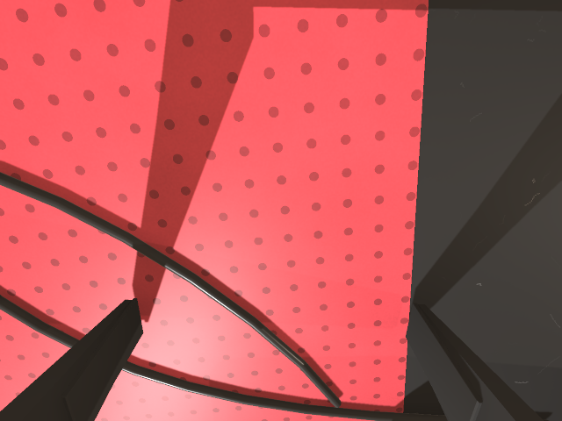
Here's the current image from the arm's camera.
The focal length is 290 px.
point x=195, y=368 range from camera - 4.9 inches.
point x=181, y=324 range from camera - 4.6 inches.
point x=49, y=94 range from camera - 3.3 inches.
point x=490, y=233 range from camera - 4.1 inches.
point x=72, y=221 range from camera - 3.9 inches.
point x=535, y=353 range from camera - 4.9 inches.
